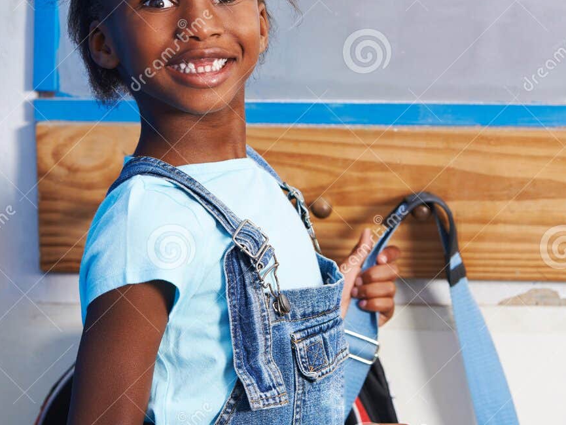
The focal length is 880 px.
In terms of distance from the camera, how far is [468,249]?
1.13 metres

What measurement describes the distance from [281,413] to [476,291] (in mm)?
478

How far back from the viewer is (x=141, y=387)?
26.7 inches

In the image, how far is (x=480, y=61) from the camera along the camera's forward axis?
1.12 metres

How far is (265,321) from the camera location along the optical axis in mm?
742

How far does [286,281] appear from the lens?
0.80 m

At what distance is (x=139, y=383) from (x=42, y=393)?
573mm

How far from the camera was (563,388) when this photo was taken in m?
1.17

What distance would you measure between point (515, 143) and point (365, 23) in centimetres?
24

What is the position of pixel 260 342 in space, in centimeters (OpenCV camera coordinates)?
(-2, 11, 74)

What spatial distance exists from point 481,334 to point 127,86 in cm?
54

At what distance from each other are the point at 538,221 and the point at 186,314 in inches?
22.6

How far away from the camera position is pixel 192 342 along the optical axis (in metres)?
0.73

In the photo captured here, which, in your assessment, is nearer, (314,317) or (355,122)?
(314,317)

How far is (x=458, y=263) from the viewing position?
1083 mm

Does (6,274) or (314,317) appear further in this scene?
(6,274)

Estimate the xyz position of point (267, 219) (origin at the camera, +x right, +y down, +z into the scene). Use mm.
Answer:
(-14, 6, 805)

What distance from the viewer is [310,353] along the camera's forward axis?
79cm

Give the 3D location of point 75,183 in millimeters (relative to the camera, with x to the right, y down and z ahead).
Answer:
(-264, -38, 1118)

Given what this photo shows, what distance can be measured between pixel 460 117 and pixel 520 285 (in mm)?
236
